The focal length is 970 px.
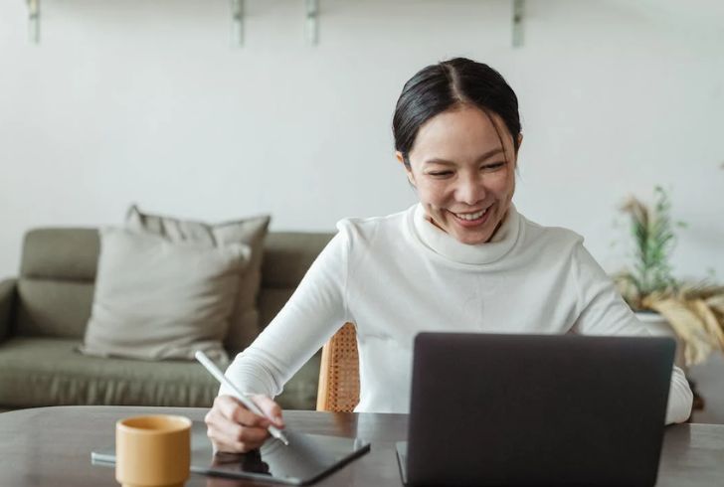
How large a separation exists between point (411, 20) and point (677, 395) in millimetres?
2277

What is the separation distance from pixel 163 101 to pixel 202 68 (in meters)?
0.19

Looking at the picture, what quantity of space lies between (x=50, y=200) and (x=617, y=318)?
2.58m

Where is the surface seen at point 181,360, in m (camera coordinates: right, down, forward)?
(-0.55, 0.35, 2.95)

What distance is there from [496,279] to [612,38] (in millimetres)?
2068

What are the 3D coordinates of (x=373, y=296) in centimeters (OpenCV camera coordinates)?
(2, 8, 155)

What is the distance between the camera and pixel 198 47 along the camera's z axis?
11.4 ft

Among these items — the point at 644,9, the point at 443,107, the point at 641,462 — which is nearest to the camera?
the point at 641,462

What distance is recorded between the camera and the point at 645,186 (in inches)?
133

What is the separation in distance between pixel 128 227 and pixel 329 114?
32.0 inches

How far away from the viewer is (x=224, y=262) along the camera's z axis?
10.00ft

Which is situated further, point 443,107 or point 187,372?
point 187,372

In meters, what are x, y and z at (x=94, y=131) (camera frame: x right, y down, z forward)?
(-0.97, -0.41, 3.53)

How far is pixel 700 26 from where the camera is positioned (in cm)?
333

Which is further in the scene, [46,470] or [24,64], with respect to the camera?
[24,64]

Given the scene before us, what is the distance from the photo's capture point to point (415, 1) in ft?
11.1

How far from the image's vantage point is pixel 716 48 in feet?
10.9

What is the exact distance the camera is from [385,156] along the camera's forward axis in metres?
3.46

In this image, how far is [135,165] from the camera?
3.53 m

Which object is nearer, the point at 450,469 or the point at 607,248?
the point at 450,469

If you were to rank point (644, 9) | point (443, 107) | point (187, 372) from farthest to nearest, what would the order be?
1. point (644, 9)
2. point (187, 372)
3. point (443, 107)

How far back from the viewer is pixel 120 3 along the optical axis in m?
3.47

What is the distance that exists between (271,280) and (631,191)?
129 centimetres
